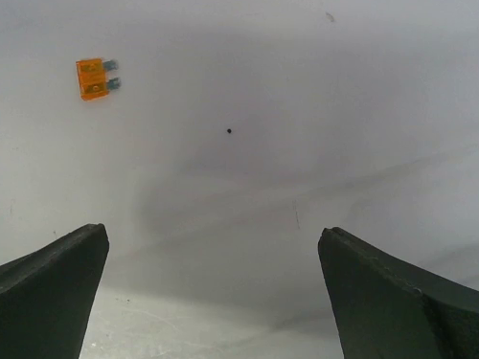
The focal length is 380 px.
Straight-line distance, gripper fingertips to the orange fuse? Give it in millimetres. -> 98 millimeters
